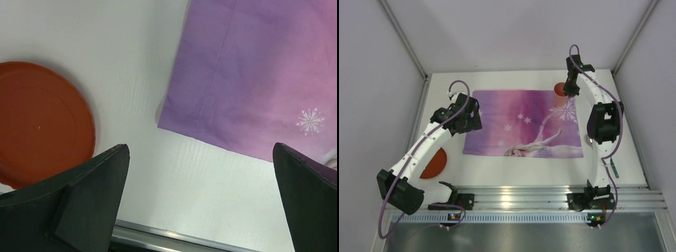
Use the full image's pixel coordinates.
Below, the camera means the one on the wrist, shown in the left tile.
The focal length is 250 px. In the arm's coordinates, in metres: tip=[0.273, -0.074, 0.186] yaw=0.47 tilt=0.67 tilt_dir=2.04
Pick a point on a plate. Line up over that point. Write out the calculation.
Plate: pixel (37, 123)
Going straight down, the gripper lands at: (202, 106)
Gap right in the image ≈ -0.217 m
Gap up in the image ≈ -0.022 m
Image right, in the arm's axes = (cos(yaw), sin(yaw)) = (cos(0.47), sin(0.47)) = (0.892, 0.453)
Image up, in the arm's axes = (-sin(yaw), cos(yaw)) = (-0.453, 0.892)
Move = gap right × image right + gap up × image up = -0.217 × (0.892, 0.453) + (-0.022) × (-0.453, 0.892) = (-0.184, -0.118) m
Goal = tip + move = (0.273, -0.074) + (-0.184, -0.118) = (0.089, -0.192) m
Length of the move = √((-0.184)² + (-0.118)²) = 0.219 m
Lined up before moving (within 0.02 m)? 0.219 ≥ 0.02, so no
